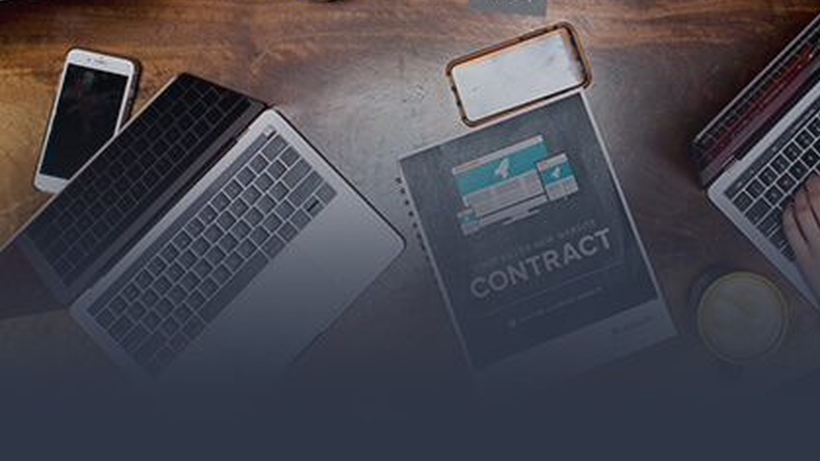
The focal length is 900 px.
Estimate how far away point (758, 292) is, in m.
0.926
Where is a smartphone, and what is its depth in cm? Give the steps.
Location: (84, 114)
Edge pixels: (43, 190), (114, 57)
Size in pixels = √((114 − 43)² + (190 − 57)²) = 151 px
Actual size ≈ 16.3 cm
Distance = focal length × actual size ÷ size in pixels = 900 × 16.3 ÷ 151 = 97.2 cm
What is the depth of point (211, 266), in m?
0.952
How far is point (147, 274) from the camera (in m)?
0.947
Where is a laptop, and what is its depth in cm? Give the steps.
Location: (205, 247)
Edge pixels: (22, 254), (401, 239)
Size in pixels = √((401 − 22)² + (254 − 239)²) = 379 px
Actual size ≈ 40.1 cm
Distance = focal length × actual size ÷ size in pixels = 900 × 40.1 ÷ 379 = 95.2 cm
